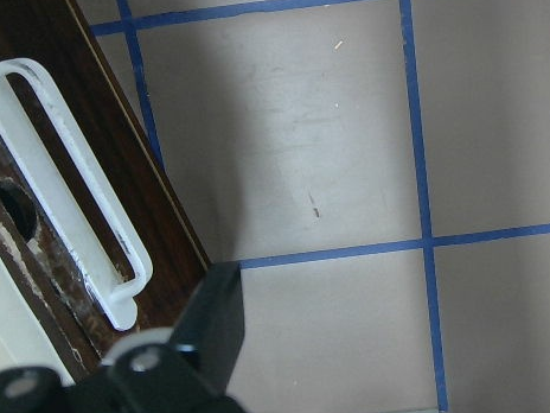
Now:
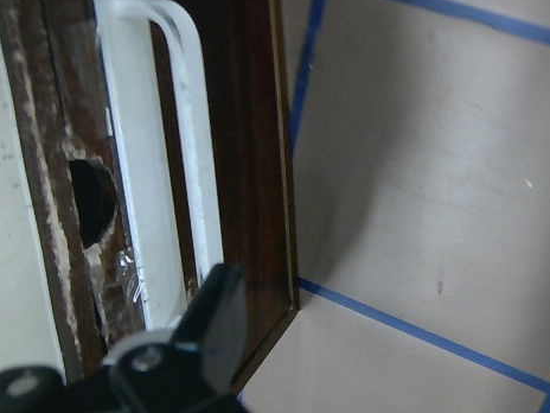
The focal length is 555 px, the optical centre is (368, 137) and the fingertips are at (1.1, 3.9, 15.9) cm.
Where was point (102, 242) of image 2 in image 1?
[36, 237]
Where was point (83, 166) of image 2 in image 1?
[0, 186]
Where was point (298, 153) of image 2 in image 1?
[167, 166]
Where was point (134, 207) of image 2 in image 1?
[50, 208]
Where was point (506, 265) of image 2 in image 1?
[351, 169]
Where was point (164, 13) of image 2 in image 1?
[17, 63]
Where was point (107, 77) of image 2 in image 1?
out of view
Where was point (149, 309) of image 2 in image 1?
[92, 280]
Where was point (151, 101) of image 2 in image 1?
[31, 133]
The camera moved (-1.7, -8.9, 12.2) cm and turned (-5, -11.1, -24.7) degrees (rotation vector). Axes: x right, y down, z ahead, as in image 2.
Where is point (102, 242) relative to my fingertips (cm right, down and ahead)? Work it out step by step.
Same point in image 1: (36, 237)
Lens distortion: small
With the camera's turn undone = (36, 237) rotated by (5, 11.1, 24.7) degrees = (166, 70)
Parallax in y = 70 - 242 = -172 px
Pixels from centre = 70 - 137 = -67 px
Depth = (focal length · move down - pixels from centre · move ahead) / parallax = (555 · (-8.9) - (-67) · 12.2) / (-172) = (-4939.5 - (-817.4)) / (-172) = -4122.1 / (-172) = 24.0 cm
Right of the camera = (x - centre x) · depth / focal length = (102 - 368) · 24.0 / 555 = -11.5 cm
Down from the camera = (y - centre y) · depth / focal length = (242 - 137) · 24.0 / 555 = 4.5 cm
Offset = (right, down, depth) - fingertips = (-11.5, 4.5, 24.0) - (1.1, 3.9, 15.9) = (-12.6, 0.6, 8.1) cm
Between the fingers? no
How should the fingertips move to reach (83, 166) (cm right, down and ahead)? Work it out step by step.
Same point in image 1: (0, 186)
Lens distortion: small
With the camera's turn undone = (0, 186) rotated by (5, 11.1, 24.7) degrees = (155, 14)
Parallax in y = 14 - 166 = -152 px
Pixels from centre = 14 - 137 = -123 px
Depth = (focal length · move down - pixels from centre · move ahead) / parallax = (555 · (-8.9) - (-123) · 12.2) / (-152) = (-4939.5 - (-1500.6)) / (-152) = -3438.9 / (-152) = 22.6 cm
Right of the camera = (x - centre x) · depth / focal length = (83 - 368) · 22.6 / 555 = -11.6 cm
Down from the camera = (y - centre y) · depth / focal length = (166 - 137) · 22.6 / 555 = 1.2 cm
Offset = (right, down, depth) - fingertips = (-11.6, 1.2, 22.6) - (1.1, 3.9, 15.9) = (-12.7, -2.7, 6.7) cm
Between the fingers? no
